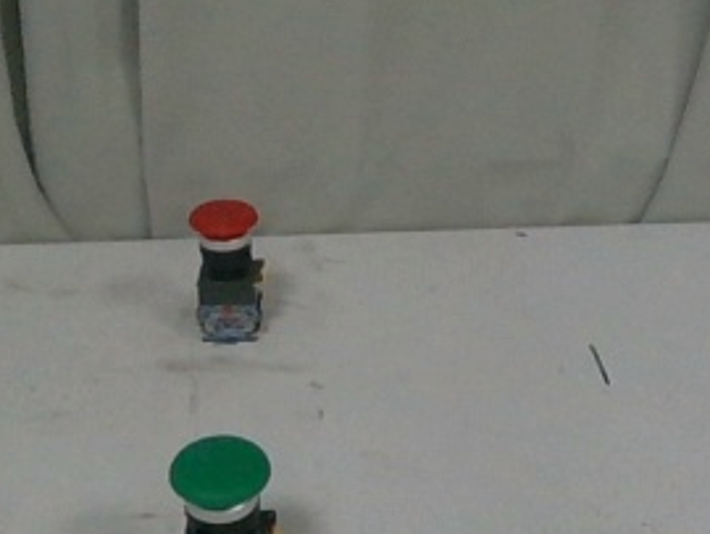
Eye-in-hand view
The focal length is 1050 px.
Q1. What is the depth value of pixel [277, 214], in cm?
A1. About 70.1 cm

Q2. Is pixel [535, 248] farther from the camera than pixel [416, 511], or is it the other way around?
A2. Pixel [535, 248]

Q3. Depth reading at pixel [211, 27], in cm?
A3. About 61.0 cm

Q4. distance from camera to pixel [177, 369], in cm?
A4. About 57.9 cm

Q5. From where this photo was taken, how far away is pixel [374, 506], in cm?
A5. About 48.5 cm

